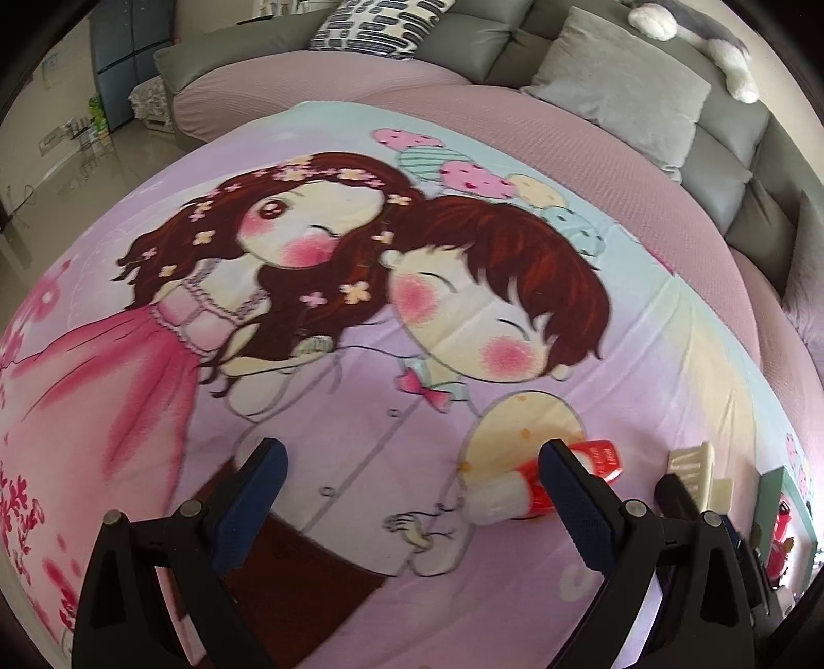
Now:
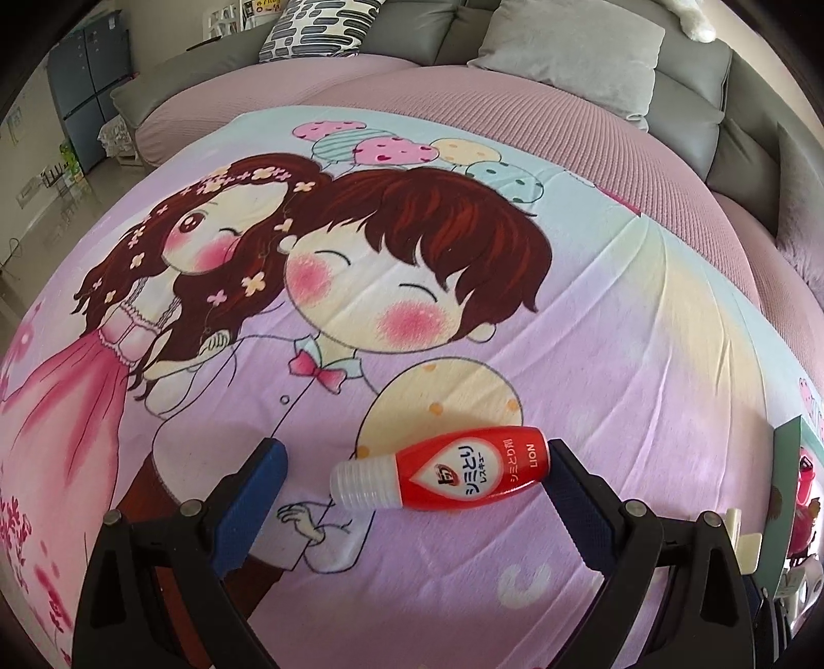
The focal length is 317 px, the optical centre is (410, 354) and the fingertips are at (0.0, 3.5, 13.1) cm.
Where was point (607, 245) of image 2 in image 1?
[650, 302]
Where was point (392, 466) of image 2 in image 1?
[515, 483]
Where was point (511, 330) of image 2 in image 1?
[583, 372]
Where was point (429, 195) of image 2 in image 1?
[517, 235]
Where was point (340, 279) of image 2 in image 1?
[446, 305]
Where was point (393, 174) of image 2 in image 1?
[482, 206]
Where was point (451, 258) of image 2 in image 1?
[539, 301]
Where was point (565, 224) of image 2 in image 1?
[619, 279]
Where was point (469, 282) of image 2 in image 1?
[555, 326]
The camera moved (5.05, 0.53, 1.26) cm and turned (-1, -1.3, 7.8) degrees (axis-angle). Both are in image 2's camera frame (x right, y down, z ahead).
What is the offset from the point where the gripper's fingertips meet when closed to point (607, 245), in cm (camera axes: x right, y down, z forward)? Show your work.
Same point in image 1: (650, 302)
Lens distortion: too large to triangulate
Depth ≈ 17.1 cm
Right of the camera ≈ 13.0 cm
Down from the camera ≈ -7.2 cm
From the fingertips = (right, down, depth) - fingertips = (13.0, -7.2, 17.1) - (0.0, 3.5, 13.1) = (13.0, -10.7, 4.0) cm
Between the fingers? no
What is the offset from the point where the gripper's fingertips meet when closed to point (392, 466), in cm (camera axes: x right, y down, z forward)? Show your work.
Same point in image 1: (515, 483)
Lens distortion: too large to triangulate
Depth ≈ 9.9 cm
Right of the camera = (x - centre x) · depth / focal length = (392 - 410) · 9.9 / 317 = -0.6 cm
Down from the camera = (y - centre y) · depth / focal length = (466 - 354) · 9.9 / 317 = 3.5 cm
From the fingertips = (right, down, depth) - fingertips = (-0.6, 3.5, 9.9) - (0.0, 3.5, 13.1) = (-0.6, 0.0, -3.2) cm
Between the fingers? maybe
